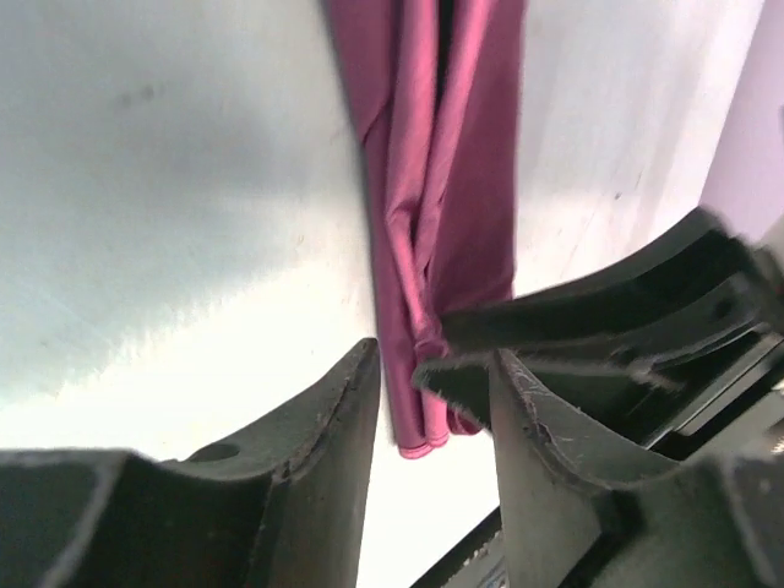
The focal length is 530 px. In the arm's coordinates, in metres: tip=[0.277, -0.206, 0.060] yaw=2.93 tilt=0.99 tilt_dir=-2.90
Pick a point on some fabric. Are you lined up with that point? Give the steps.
Fabric: at (428, 52)
Where the gripper would land if it went straight down: (309, 305)
Offset right in the picture ≈ 0.035 m
Offset up in the picture ≈ 0.076 m
Picture right, in the arm's axes = (cos(yaw), sin(yaw)) = (cos(2.93), sin(2.93)) = (-0.978, 0.210)
Picture up, in the arm's axes = (-sin(yaw), cos(yaw)) = (-0.210, -0.978)
Move = offset right × picture right + offset up × picture up = 0.035 × (-0.978, 0.210) + 0.076 × (-0.210, -0.978) = (-0.050, -0.067) m
New position = tip + move = (0.277, -0.206) + (-0.050, -0.067) = (0.227, -0.273) m
Length of the move = √((-0.050)² + (-0.067)²) = 0.084 m
Lined up (within 0.02 m)? 0.084 ≥ 0.02, so no
